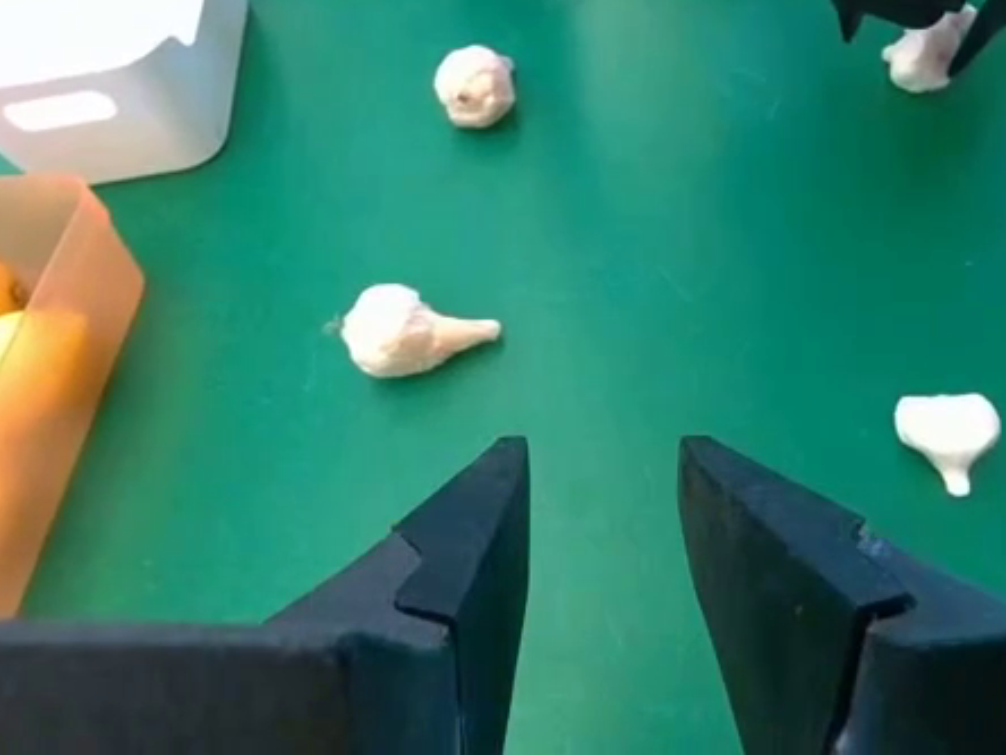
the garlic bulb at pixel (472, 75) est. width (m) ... 0.044
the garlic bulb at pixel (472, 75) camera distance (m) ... 0.406
